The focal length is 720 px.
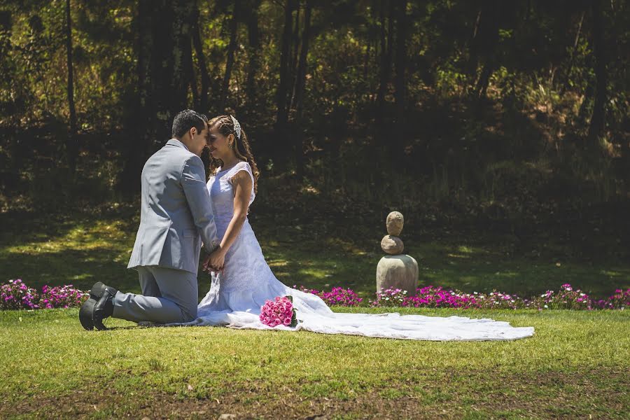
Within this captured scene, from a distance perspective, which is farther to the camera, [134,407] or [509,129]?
[509,129]

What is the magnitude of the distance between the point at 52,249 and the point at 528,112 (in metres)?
15.9

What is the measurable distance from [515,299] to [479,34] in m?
14.6

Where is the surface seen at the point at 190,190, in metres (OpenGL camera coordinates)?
(-1.19, 0.19, -6.91)

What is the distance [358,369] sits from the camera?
226 inches

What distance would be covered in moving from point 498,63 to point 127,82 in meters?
12.6

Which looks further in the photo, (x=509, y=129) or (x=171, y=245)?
(x=509, y=129)

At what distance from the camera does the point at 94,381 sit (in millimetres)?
5430

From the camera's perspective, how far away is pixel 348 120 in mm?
24844

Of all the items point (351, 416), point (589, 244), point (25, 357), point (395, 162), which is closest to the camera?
point (351, 416)

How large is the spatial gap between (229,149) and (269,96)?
723 inches

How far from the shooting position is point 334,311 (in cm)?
906

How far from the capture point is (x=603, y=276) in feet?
45.1

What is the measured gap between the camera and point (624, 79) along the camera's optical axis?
75.3ft

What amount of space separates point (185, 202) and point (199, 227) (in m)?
0.28

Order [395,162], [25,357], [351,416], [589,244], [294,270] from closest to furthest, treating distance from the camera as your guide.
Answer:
[351,416] → [25,357] → [294,270] → [589,244] → [395,162]

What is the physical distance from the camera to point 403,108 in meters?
20.6

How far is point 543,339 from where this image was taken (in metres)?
7.04

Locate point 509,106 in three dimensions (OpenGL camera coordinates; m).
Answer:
(6.44, 3.42, -24.03)

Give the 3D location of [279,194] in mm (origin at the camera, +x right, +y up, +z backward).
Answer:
(-974, 434, -19969)

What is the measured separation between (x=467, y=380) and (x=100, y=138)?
2027cm

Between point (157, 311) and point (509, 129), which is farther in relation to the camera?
point (509, 129)

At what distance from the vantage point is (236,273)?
7.70 meters
